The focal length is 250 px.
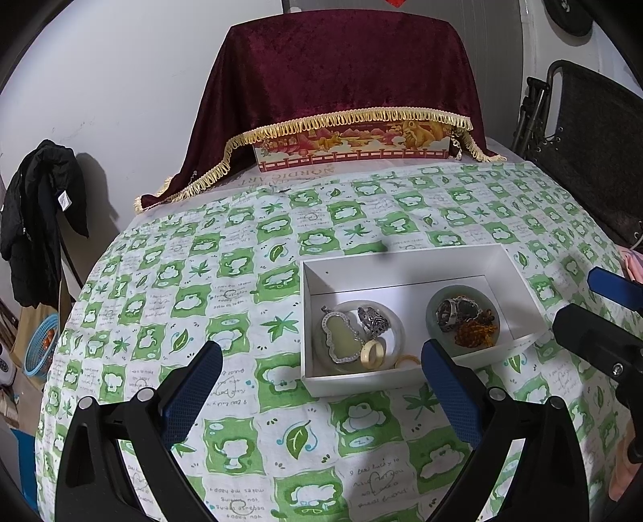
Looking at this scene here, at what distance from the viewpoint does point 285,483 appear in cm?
11.6

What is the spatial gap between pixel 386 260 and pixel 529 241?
232mm

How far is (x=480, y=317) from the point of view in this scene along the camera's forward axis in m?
0.17

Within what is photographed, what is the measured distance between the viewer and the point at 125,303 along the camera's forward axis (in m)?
0.23

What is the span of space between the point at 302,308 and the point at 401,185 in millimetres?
274

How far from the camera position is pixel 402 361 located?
0.563ft

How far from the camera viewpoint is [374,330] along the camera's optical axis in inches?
7.16

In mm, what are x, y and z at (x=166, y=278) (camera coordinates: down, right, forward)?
(7, -189, 257)

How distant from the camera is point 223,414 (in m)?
0.15

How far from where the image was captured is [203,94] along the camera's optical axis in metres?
0.31

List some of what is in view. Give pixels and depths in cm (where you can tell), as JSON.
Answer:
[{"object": "dark red velvet cloth", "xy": [342, 68], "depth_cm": 30.7}, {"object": "printed red-and-gold box", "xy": [353, 147], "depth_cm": 42.6}, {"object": "pale gourd-shaped pendant", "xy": [342, 337], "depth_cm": 18.0}, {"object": "green-and-white frog-print tablecloth", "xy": [241, 281], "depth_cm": 24.2}, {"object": "cream band", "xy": [373, 353]}, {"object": "thin gold ring", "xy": [406, 361]}]

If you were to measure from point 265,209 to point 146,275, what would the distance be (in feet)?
0.62

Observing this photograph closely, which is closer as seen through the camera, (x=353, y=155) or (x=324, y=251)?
(x=324, y=251)

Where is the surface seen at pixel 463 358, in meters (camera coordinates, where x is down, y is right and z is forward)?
(0.053, 0.087, 0.127)

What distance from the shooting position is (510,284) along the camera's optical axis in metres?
0.17

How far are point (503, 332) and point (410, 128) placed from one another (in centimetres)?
39.7

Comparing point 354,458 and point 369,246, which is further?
point 369,246

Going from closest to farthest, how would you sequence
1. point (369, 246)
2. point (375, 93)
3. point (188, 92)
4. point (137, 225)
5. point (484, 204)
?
1. point (369, 246)
2. point (484, 204)
3. point (375, 93)
4. point (137, 225)
5. point (188, 92)
